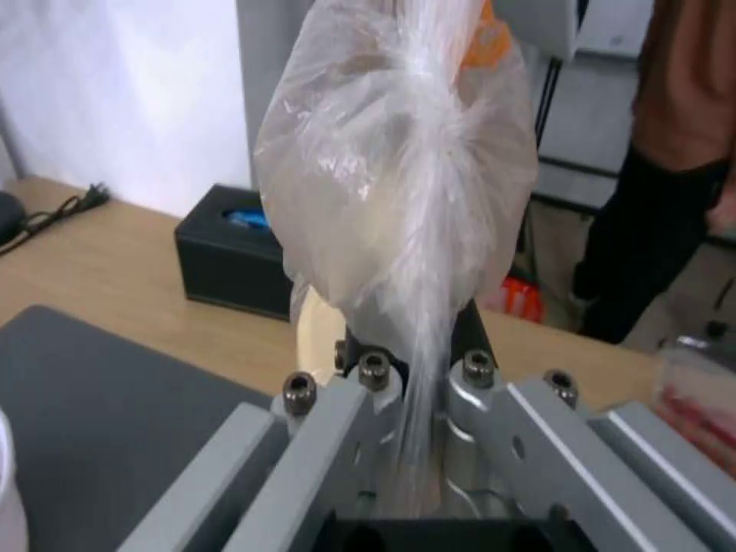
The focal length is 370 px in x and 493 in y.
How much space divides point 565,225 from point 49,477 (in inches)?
111.18

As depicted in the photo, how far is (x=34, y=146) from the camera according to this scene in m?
0.745

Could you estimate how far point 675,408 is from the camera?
0.493 meters

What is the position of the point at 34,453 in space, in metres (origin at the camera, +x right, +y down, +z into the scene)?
(-0.370, 0.146, 0.406)

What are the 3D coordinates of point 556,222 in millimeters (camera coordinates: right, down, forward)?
(1303, -279, 2608)

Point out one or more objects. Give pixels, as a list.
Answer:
- clear clamshell tray (701, 398)
- small knotted clear bag (399, 153)

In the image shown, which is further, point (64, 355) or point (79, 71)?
point (79, 71)

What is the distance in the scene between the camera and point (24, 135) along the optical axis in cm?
73.8

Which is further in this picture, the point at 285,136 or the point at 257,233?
the point at 257,233

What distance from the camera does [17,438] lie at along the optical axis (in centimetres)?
41.5

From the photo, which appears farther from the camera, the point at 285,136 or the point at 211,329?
the point at 211,329

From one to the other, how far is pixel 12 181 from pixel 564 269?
243.2 cm

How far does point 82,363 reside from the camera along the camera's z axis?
48.7cm

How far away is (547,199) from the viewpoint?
2.742 m

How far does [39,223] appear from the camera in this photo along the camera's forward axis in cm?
65.1

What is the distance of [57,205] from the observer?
71.3cm

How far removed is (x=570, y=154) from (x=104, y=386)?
281.8cm

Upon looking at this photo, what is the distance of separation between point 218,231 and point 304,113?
1.524 feet
